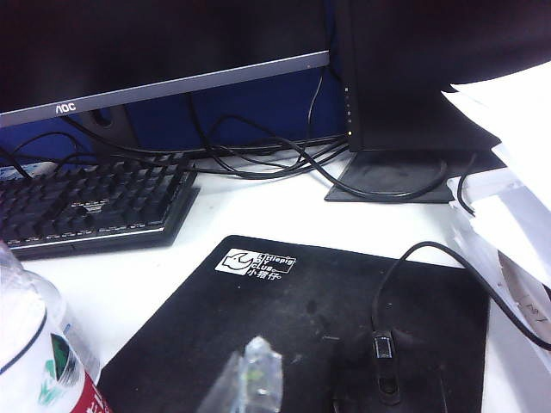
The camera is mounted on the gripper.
So how much further back is the surface at 419,49 than the mouse @ 388,379, then? Answer in a sentence. -> Taking the mouse @ 388,379 as the reference, the surface at 419,49 is farther away by 0.16 m.
How far away from the viewer does the surface at 262,185 sit? Answer in a sentence. -> The surface at 262,185 has a depth from the camera of 0.50 m.
Give me the depth of the surface at 81,50. Answer in a sentence. -> The image puts the surface at 81,50 at a depth of 0.42 m.
what depth is the surface at 477,335 at
Answer in a sentence. -> In camera coordinates, the surface at 477,335 has a depth of 0.26 m.
